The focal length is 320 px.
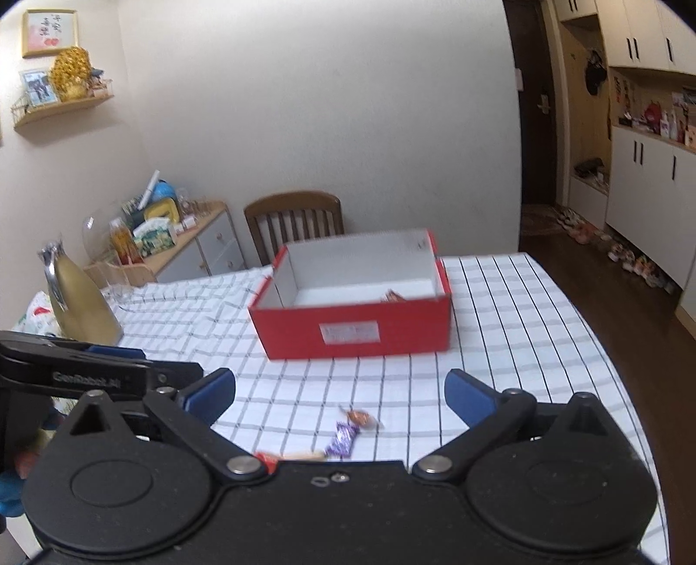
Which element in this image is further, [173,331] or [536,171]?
[536,171]

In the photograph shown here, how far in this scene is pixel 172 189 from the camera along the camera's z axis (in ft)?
4.01

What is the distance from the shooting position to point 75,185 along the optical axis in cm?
80.8

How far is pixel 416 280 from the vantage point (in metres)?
0.61

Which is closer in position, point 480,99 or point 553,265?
point 480,99

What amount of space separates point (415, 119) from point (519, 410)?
1.24m

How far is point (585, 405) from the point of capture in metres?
0.07

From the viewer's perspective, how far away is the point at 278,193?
1.26 meters

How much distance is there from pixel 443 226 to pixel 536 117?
6.713 feet

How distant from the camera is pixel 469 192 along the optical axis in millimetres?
1212

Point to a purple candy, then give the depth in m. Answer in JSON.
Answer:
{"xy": [342, 440], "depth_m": 0.354}

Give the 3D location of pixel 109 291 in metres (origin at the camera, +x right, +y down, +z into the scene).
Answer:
(-0.681, -0.014, 0.775)

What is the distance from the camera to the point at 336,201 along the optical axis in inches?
45.37

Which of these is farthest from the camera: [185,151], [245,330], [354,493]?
[185,151]

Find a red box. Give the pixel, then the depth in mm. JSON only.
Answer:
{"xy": [355, 333], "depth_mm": 441}

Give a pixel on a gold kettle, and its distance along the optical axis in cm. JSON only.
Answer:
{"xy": [81, 300], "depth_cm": 52.8}

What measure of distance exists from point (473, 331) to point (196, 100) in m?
1.32

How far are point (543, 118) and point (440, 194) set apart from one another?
2081mm

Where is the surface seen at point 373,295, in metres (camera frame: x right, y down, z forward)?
(0.060, -0.002, 0.600)

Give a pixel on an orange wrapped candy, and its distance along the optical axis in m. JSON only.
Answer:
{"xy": [360, 418], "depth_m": 0.367}

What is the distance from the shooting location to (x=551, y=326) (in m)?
0.44
